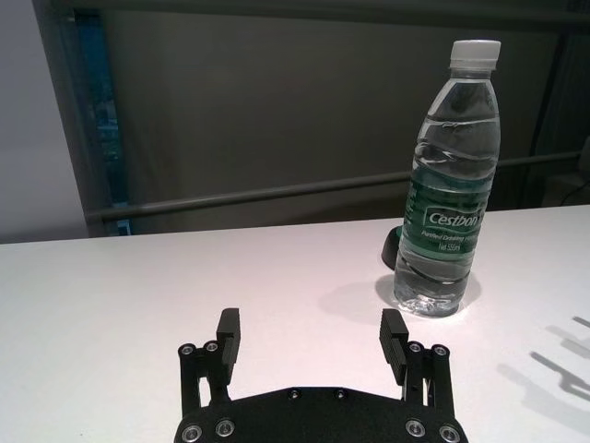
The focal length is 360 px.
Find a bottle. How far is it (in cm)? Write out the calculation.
Location: (457, 148)
Edge pixels: (428, 316), (475, 40)
Apparent size = √((475 - 428)² + (316 - 40)²) = 280 px
True size ≈ 22.6 cm
Depth = focal length · true size / apparent size = 360 · 22.6 / 280 = 29.1 cm
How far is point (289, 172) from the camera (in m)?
0.96
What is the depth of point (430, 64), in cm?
95.5
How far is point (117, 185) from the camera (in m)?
0.84
